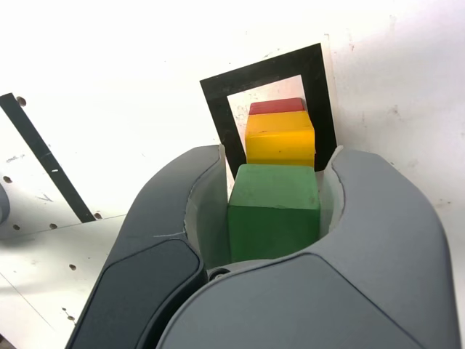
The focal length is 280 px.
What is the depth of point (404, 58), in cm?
20.7
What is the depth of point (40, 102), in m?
0.258
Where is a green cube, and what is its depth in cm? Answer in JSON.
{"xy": [264, 219], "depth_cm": 12.1}
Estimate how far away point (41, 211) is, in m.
0.325
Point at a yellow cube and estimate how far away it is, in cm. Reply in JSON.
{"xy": [280, 138], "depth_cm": 16.4}
